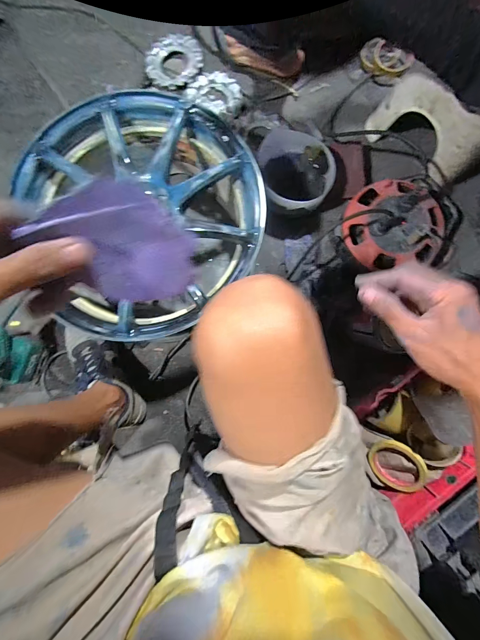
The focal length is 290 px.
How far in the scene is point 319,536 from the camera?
0.259 m

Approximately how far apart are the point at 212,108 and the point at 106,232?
2.158ft

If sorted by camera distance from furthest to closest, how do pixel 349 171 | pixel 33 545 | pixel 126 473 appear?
pixel 349 171, pixel 126 473, pixel 33 545

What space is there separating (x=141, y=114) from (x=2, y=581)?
0.660m

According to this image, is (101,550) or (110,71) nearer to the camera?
(101,550)

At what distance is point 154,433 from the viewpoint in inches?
26.22

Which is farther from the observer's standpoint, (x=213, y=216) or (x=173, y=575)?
(x=213, y=216)

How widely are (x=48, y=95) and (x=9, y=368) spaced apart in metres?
0.650

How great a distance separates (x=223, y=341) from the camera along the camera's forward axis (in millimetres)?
212

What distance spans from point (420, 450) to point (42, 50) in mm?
1246

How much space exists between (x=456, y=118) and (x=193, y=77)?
565mm

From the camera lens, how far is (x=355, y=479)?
0.287 meters

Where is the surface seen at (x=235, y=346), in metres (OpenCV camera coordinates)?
(-0.003, 0.019, 0.208)

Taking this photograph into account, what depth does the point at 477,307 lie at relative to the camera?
261 millimetres

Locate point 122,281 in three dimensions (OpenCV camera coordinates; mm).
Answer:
(-82, -27, 205)

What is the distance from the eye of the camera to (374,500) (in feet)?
1.211

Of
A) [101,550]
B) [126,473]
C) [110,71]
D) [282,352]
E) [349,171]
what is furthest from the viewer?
[110,71]

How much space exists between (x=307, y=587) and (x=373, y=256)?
1.786 feet

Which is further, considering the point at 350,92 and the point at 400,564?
the point at 350,92

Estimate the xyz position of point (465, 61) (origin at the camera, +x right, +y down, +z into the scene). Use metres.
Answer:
(0.303, -0.348, 0.394)

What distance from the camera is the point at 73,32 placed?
72.0cm

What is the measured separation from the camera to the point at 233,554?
0.276 metres

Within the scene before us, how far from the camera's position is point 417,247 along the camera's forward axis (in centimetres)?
58.0
